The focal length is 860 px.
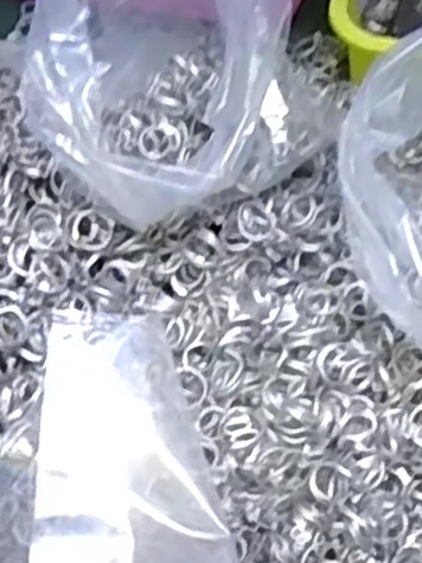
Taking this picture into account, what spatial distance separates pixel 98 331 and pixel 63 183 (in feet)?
0.280

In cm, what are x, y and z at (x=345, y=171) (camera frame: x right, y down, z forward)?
(6.0, -4.9, 39.2)

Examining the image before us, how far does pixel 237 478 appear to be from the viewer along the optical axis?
0.419 meters

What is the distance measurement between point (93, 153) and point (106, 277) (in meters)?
0.079

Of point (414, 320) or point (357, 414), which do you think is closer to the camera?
point (414, 320)

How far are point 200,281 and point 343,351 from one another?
0.082 m

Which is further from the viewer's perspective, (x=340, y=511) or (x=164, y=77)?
(x=164, y=77)

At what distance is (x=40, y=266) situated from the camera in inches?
17.27

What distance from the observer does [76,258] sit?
0.448m

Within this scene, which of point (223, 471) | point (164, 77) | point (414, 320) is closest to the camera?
point (414, 320)

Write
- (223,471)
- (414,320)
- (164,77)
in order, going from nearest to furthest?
(414,320), (223,471), (164,77)

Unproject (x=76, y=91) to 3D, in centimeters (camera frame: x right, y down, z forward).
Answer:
(-5.8, -8.2, 38.0)

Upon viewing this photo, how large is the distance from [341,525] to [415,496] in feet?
0.131

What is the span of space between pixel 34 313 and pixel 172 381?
80 mm

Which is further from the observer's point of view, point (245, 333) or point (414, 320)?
point (245, 333)

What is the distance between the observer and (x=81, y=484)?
0.413 metres

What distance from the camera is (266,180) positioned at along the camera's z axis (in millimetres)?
452

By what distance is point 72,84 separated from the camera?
1.239ft

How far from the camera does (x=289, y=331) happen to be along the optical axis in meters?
0.439

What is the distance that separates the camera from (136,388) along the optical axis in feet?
1.410

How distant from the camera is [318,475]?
1.403 feet

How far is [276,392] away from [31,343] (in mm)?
128

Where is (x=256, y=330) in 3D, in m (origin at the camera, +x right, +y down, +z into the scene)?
(0.023, 0.025, 0.444)
